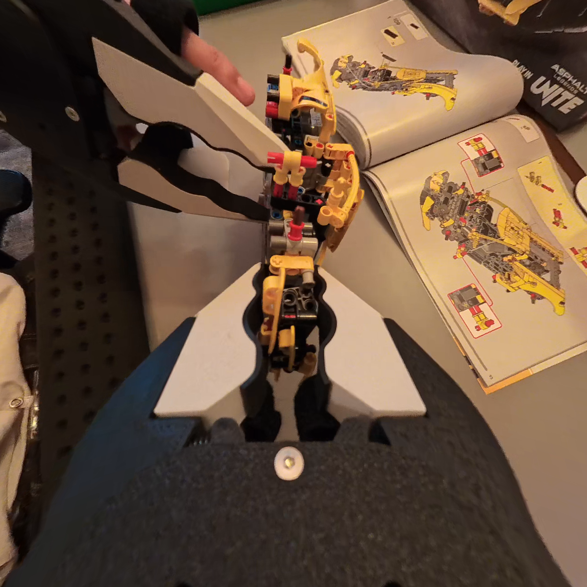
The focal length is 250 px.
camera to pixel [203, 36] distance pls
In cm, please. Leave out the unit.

37.4

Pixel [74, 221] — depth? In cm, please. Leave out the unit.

27.2

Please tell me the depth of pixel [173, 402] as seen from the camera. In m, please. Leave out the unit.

0.065

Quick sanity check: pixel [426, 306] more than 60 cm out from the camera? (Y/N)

N

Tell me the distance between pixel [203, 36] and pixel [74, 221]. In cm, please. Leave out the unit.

34.4

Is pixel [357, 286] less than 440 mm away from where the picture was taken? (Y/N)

Y

